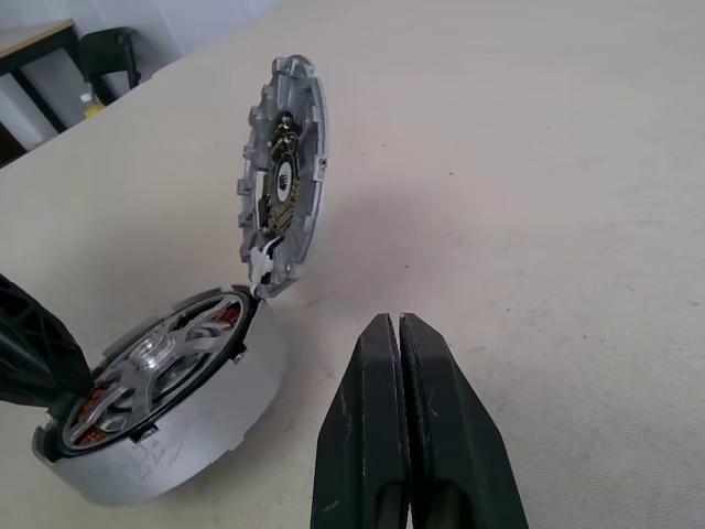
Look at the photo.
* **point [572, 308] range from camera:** 16.1cm.
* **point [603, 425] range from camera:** 13.0cm.
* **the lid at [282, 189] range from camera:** 15.7cm.
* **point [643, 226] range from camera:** 17.7cm.
